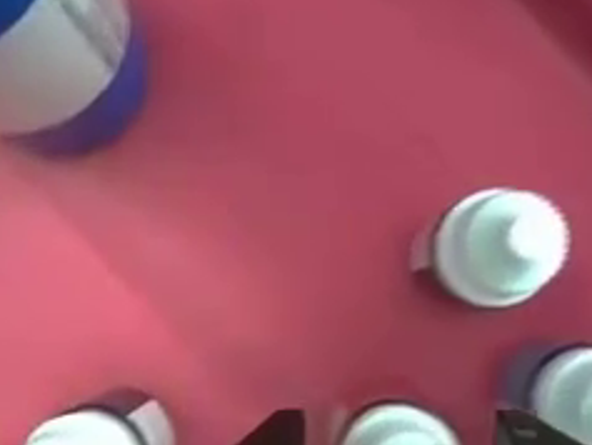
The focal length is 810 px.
the spot at (468, 58) z-depth: 15.5 cm
the spot at (243, 121) z-depth: 15.5 cm
the spot at (515, 8) observed depth: 15.4 cm
the spot at (131, 18) z-depth: 14.4 cm
